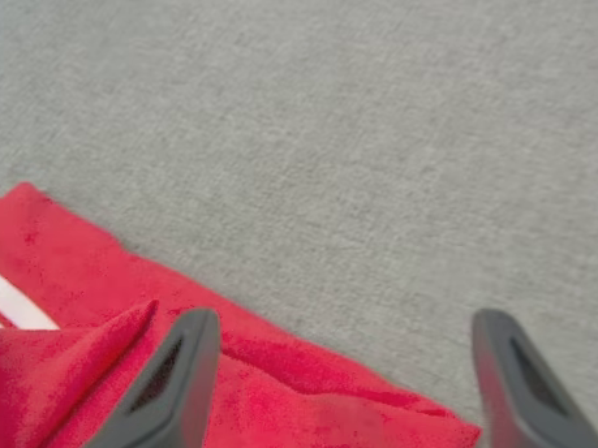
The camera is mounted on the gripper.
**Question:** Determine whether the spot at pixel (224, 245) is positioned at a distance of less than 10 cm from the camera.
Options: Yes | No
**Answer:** No

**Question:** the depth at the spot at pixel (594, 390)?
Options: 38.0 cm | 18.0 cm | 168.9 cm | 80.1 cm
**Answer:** 18.0 cm

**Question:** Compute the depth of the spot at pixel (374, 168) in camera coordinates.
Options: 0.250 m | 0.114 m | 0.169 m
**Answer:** 0.250 m

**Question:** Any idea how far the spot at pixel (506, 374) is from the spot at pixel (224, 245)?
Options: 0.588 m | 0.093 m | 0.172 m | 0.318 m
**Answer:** 0.172 m

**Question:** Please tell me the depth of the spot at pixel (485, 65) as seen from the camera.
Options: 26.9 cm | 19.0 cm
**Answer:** 26.9 cm

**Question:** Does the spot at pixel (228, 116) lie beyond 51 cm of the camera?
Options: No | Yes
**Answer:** No

